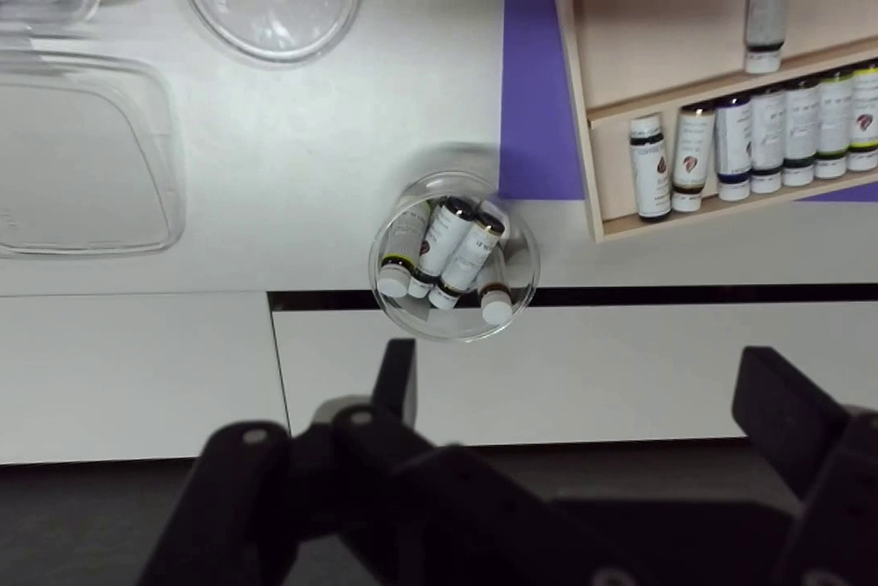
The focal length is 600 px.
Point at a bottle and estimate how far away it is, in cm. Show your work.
Position in the image: (647, 135)
Endpoints: (645, 116), (655, 220)
Size in the image = √((655 − 645)² + (220 − 116)²) = 104 px
Actual size ≈ 7.7 cm
Distance = focal length × actual size ÷ size in the image = 600 × 7.7 ÷ 104 = 44.4 cm
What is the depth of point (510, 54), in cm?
41.5
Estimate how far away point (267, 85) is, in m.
0.417
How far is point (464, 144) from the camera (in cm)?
44.4
